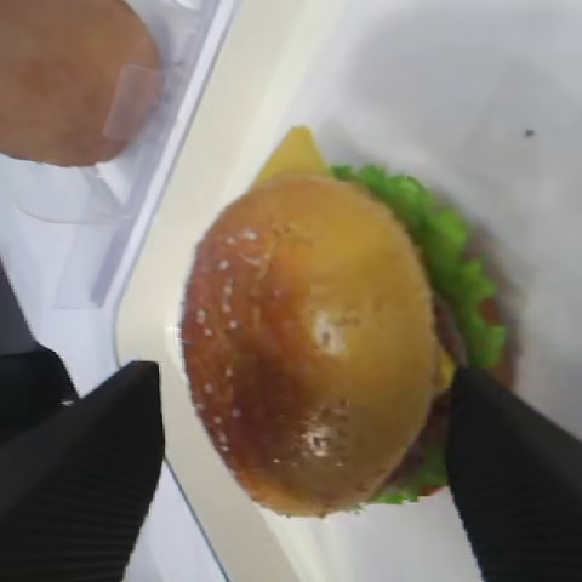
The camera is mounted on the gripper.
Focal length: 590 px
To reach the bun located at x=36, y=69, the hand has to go left.
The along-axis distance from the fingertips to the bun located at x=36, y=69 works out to 18.4 cm.
